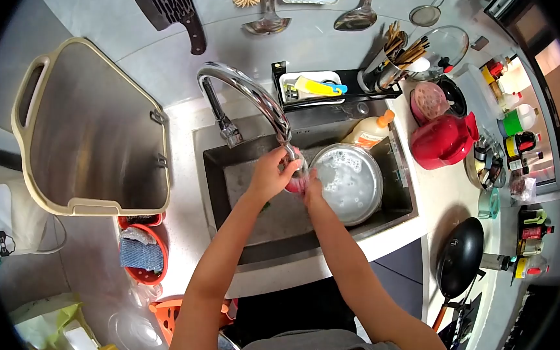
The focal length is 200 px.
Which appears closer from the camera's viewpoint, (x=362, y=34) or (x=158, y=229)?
(x=362, y=34)

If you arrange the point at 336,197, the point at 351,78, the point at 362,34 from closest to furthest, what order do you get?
1. the point at 362,34
2. the point at 351,78
3. the point at 336,197

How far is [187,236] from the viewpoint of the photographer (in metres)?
0.52

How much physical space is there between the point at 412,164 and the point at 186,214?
0.75m

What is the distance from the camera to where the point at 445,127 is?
1.526 feet

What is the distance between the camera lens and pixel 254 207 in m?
0.36

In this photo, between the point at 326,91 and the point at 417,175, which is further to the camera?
the point at 417,175

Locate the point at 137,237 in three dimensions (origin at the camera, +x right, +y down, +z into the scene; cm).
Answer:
(-38.6, 17.3, 42.4)

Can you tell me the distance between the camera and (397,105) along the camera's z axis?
62.6 centimetres

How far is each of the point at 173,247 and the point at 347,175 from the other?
0.64 m

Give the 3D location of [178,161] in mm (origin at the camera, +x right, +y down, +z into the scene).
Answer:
(-308, -40, 550)

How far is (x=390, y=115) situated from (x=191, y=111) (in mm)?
619

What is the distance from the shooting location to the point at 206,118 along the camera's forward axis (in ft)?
1.93

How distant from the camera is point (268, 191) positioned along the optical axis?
0.37 meters

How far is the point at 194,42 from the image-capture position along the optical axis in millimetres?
308

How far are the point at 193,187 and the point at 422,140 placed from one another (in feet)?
2.48

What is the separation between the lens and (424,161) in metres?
0.55

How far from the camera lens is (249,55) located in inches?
16.70

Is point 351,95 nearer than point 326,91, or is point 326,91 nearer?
point 326,91

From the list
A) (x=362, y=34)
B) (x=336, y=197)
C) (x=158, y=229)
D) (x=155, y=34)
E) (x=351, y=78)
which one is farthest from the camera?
(x=336, y=197)

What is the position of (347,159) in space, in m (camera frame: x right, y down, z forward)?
(0.253, -0.056, 0.715)

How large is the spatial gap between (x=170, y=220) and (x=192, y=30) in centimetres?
50.0

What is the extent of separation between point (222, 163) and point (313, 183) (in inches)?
14.08
